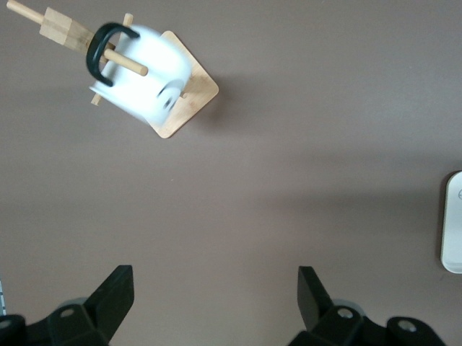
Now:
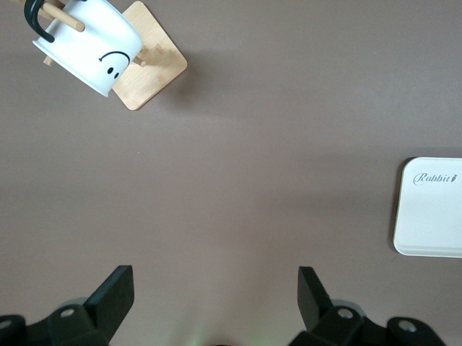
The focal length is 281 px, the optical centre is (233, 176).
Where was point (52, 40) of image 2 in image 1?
[111, 84]
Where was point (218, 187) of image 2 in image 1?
[254, 210]
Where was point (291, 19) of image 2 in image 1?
[322, 38]
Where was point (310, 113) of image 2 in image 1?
[346, 131]
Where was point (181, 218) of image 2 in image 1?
[217, 244]
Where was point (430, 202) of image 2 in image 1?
out of view
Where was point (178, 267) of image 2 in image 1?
[216, 295]
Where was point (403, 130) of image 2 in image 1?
[445, 143]
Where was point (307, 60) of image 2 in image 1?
[340, 78]
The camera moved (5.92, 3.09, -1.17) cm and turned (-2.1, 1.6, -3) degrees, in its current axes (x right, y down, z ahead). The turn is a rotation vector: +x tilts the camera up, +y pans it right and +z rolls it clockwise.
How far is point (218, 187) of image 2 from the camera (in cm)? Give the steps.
In image 1: (254, 210)
Lens distortion: small
Without the rotation = (254, 210) rotated by (2.1, -1.6, 3) degrees = (245, 200)
Disparity in x = 245 - 218 = 27 px
Pixels from centre = 245 - 233 = 12 px
Depth = (focal length × move right - pixels from centre × move ahead) / disparity = (281 × 5.92 - 12 × (-1.17)) / 27 = (1663.52 - (-14.04)) / 27 = 1677.56 / 27 = 62.1 cm
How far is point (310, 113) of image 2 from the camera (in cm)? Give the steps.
In image 1: (346, 131)
Lens distortion: small
Without the rotation = (346, 131) rotated by (2.1, -1.6, 3) degrees = (340, 127)
Disparity in x = 340 - 310 = 30 px
Pixels from centre = 340 - 233 = 107 px
Depth = (focal length × move right - pixels from centre × move ahead) / disparity = (281 × 5.92 - 107 × (-1.17)) / 30 = (1663.52 - (-125.19)) / 30 = 1788.71 / 30 = 59.6 cm
